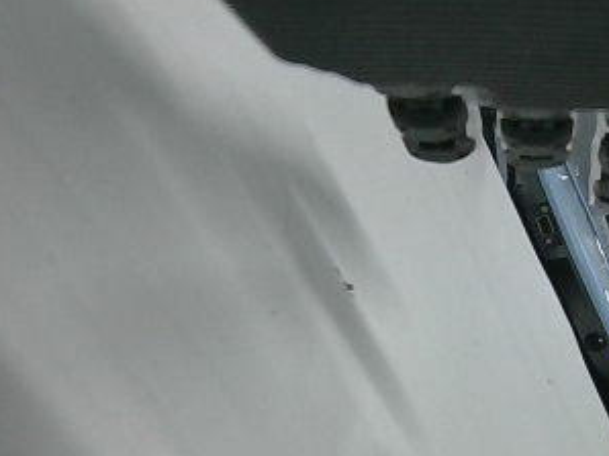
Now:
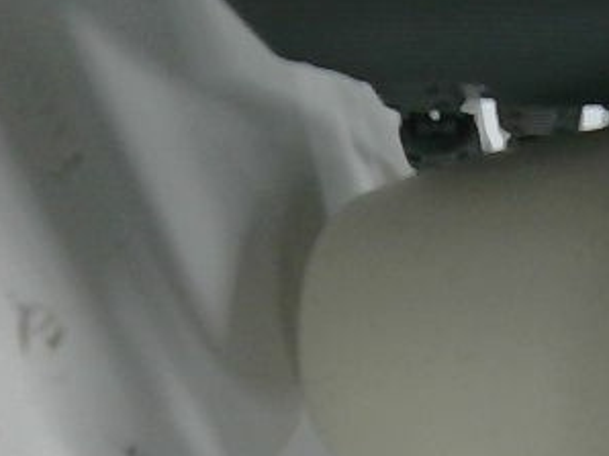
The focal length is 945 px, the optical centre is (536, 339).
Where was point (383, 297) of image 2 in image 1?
out of view
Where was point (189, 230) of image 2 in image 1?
out of view
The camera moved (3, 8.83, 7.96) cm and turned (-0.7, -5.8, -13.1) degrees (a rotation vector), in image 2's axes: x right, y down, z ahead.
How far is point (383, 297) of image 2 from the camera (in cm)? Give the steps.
Same point in image 1: out of view, so can't triangulate
Depth ≈ 13.0 cm
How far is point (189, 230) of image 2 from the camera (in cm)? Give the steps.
Same point in image 1: out of view, so can't triangulate
Depth ≈ 15.0 cm
